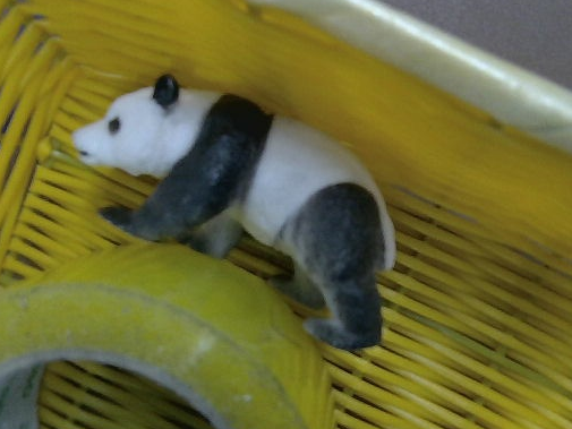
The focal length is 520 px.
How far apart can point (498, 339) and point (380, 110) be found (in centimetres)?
8.6

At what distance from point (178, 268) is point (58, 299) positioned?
0.027 metres

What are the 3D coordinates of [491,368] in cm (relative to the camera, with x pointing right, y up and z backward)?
(6.2, -4.7, -15.8)

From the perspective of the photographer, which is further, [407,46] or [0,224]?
[0,224]

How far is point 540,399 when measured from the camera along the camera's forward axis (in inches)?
6.19

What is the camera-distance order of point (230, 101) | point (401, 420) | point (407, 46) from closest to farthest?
point (407, 46) < point (230, 101) < point (401, 420)

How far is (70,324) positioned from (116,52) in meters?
0.080

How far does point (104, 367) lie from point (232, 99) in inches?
3.87

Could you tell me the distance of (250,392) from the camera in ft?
0.335

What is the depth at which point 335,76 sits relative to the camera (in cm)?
10.6

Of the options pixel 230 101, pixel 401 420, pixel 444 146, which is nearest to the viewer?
pixel 444 146

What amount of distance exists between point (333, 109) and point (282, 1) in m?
0.034

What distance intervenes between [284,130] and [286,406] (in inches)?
2.56

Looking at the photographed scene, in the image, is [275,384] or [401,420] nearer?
[275,384]

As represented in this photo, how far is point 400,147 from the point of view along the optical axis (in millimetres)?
125

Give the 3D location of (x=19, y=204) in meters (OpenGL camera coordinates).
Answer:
(-0.085, 0.003, -0.168)

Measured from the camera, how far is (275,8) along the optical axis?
0.308 feet

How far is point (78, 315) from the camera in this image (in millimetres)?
105

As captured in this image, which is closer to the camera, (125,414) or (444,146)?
(444,146)

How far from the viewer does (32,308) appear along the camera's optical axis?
10.7 centimetres

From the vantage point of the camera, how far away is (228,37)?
0.368ft

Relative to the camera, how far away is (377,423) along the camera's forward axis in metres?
0.164

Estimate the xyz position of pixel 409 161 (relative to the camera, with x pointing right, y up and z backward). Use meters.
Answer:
(0.031, 0.013, -0.130)
